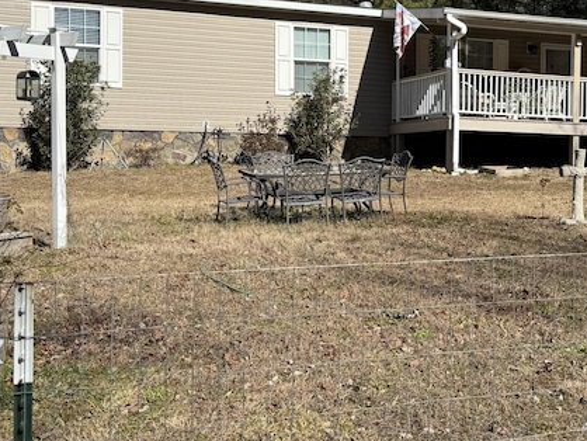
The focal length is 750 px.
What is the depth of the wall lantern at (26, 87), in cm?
802.3
